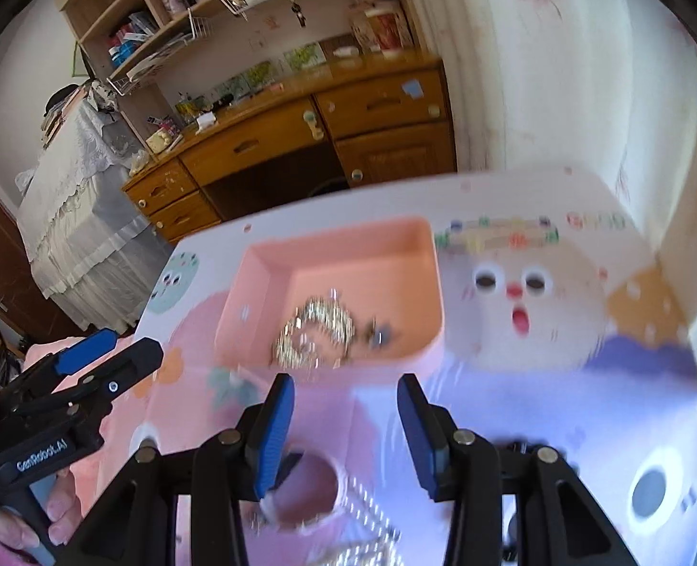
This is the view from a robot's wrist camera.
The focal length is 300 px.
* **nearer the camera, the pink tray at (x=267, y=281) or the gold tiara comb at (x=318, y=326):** gold tiara comb
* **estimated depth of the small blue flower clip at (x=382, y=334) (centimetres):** 23
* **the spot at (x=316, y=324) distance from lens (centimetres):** 25
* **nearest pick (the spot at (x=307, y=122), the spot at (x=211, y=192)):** spot at (x=307, y=122)
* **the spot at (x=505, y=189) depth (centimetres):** 29
